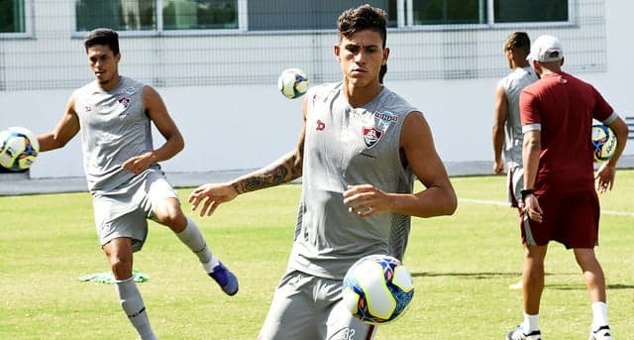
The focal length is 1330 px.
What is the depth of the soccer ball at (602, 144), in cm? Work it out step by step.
Endpoints: (595, 120), (601, 162)
Real span ≈ 36.1 cm
Span in the image = √((601 - 595)² + (162 - 120)²) = 42 px
Distance = focal length × real span / span in the image = 1330 × 36.1 / 42 = 1143.2 cm
